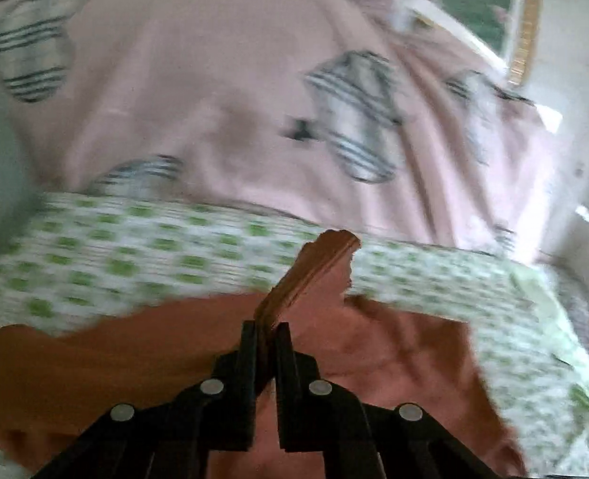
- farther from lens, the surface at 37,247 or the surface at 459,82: surface at 459,82
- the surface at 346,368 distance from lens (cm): 29.5
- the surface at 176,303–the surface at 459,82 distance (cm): 58.6
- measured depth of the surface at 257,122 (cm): 34.2
